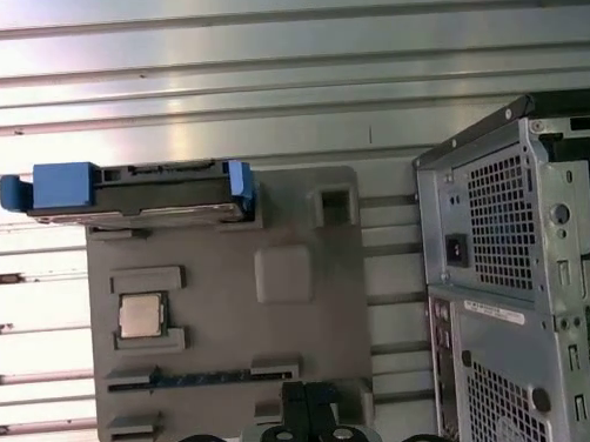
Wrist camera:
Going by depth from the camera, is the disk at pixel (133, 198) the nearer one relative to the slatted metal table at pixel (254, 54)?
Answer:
yes
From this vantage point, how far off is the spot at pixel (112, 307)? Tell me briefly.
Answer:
Depth: 357 mm.
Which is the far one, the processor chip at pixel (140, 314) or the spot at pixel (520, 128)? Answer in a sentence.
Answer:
The processor chip at pixel (140, 314), it's more distant.
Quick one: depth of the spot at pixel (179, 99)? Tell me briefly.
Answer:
Close to 378 mm.
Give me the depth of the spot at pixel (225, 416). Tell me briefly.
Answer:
Roughly 359 mm from the viewpoint.
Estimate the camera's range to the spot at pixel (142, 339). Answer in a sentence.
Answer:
Its depth is about 350 mm.
